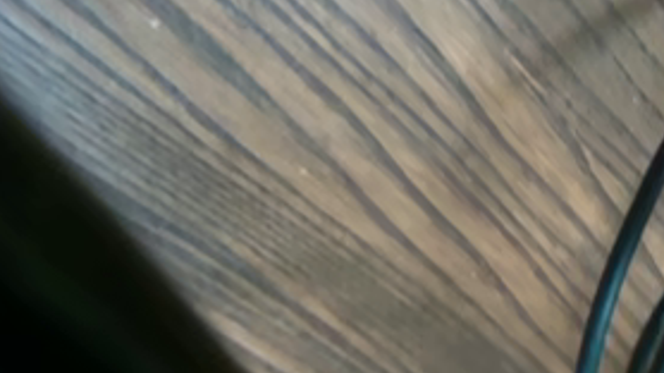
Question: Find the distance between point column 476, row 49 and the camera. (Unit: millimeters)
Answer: 161 millimeters

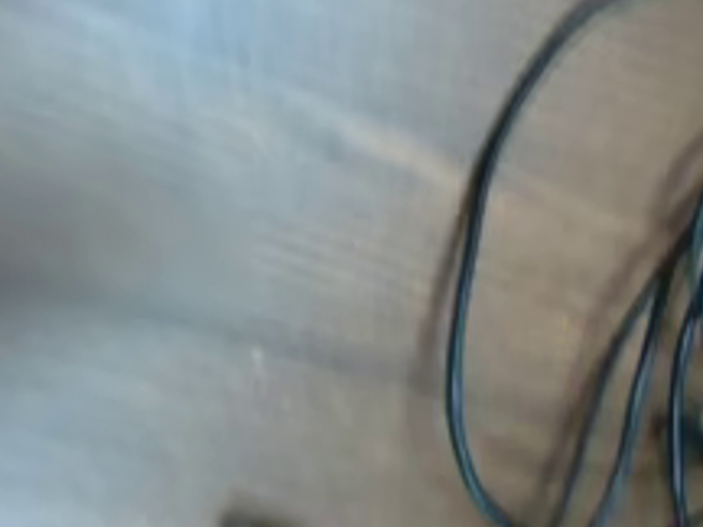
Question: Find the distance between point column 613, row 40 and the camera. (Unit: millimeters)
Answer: 370 millimeters

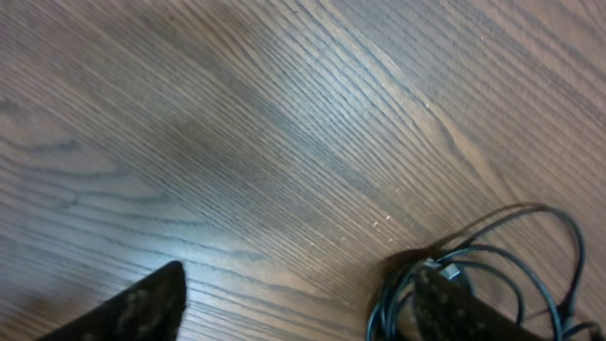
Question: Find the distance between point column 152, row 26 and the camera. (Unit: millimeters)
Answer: 179 millimeters

